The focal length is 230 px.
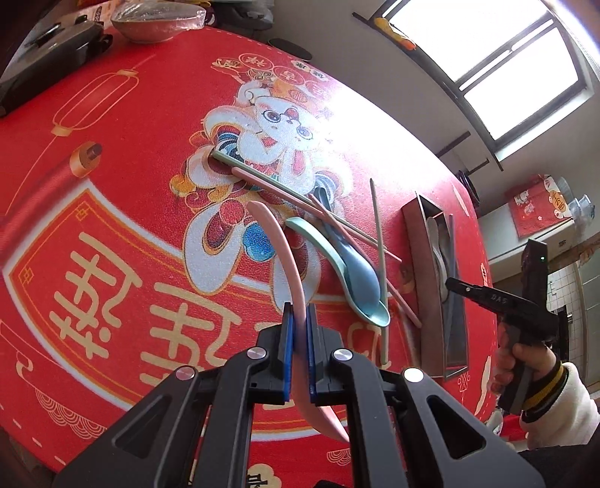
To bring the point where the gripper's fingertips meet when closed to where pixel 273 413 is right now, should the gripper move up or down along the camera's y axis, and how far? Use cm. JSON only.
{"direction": "down", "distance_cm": 10.0}

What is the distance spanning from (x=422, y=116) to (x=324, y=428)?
1.56 metres

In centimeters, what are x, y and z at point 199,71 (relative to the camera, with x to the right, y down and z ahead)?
(-15.3, -27.7, 25.6)

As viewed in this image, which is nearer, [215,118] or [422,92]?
[215,118]

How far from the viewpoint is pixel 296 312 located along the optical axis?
0.11m

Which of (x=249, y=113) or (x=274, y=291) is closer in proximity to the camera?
(x=274, y=291)

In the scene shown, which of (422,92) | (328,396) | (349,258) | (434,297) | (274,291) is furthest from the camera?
(422,92)

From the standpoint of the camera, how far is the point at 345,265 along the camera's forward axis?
229mm

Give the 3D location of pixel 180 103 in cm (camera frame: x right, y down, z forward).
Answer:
(-14.7, -18.4, 22.0)

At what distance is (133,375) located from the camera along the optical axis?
0.384ft

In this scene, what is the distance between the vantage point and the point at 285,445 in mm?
146

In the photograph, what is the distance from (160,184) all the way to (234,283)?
114 millimetres

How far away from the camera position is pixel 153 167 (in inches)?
7.06

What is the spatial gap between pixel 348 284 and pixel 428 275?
0.476ft

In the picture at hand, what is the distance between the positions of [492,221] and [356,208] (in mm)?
1978

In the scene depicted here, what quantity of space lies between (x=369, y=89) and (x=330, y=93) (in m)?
0.90

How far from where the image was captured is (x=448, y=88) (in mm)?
873

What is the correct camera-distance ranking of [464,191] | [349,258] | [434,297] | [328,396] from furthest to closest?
[464,191]
[434,297]
[349,258]
[328,396]

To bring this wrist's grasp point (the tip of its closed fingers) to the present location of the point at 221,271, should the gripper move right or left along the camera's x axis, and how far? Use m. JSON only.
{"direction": "left", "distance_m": 0.063}

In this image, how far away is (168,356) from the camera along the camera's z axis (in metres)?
0.14

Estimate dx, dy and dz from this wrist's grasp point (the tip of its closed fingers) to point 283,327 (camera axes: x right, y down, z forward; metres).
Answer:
(-0.006, -0.001, -0.033)

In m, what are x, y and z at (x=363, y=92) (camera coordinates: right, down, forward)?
(0.374, -0.894, 1.061)

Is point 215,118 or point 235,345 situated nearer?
point 235,345

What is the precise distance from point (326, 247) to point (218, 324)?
0.393 ft

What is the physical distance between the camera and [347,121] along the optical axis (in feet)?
1.27

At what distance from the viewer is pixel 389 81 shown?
95.8cm

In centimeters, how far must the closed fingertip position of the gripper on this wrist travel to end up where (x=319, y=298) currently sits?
9.1
